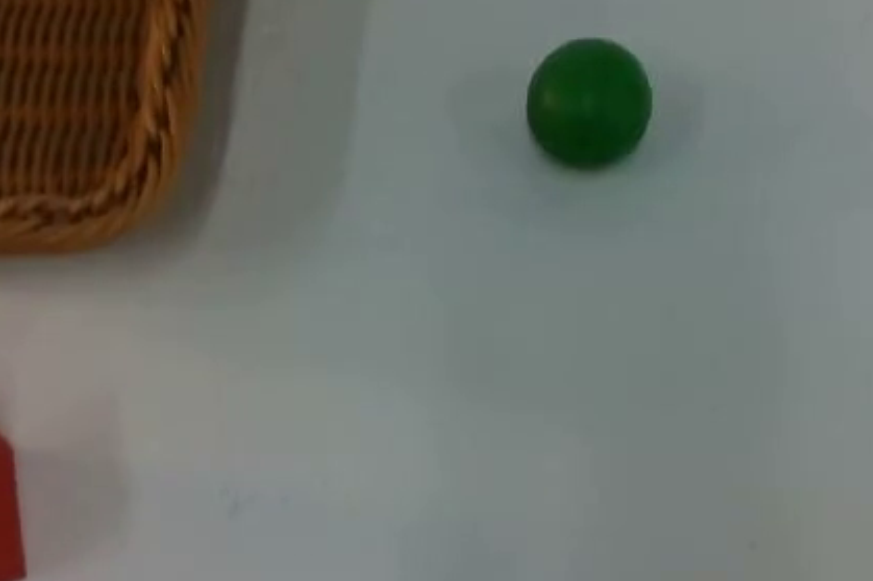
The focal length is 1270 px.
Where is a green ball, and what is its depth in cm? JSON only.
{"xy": [590, 94], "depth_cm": 43.5}
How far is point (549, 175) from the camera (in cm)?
46.4
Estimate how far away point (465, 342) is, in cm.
43.8
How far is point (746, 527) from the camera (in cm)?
40.9
